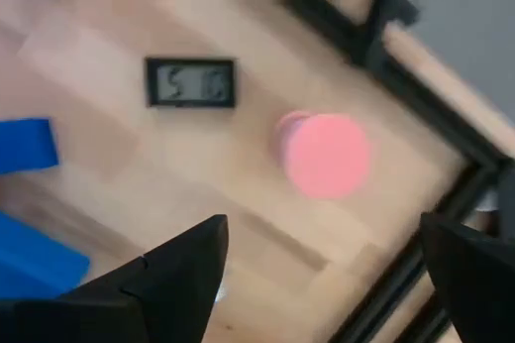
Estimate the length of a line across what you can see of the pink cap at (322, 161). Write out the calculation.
Real size ≈ 4.2 cm
Opposite edges: (321, 197), (325, 114)
Size in pixels = √((325 − 321)² + (197 − 114)²) = 83 px
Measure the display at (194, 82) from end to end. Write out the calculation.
Real size ≈ 6.2 cm
Opposite edges: (146, 82), (235, 82)
Size in pixels = 235 − 146 = 89 px
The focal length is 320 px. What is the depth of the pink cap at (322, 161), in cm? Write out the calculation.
Distance from the camera = focal length × real size / size in pixels = 320 × 4.2 / 83 = 16.2 cm
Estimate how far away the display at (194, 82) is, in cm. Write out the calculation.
Distance from the camera = focal length × real size / size in pixels = 320 × 6.2 / 89 = 22.3 cm
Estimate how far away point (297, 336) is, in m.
0.29
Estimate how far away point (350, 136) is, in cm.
16.2
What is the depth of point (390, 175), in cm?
27.2
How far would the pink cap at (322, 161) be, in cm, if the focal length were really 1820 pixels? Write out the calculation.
Distance from the camera = focal length × real size / size in pixels = 1820 × 4.2 / 83 = 92.1 cm
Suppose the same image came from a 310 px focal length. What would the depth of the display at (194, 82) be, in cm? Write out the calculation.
Distance from the camera = focal length × real size / size in pixels = 310 × 6.2 / 89 = 21.6 cm
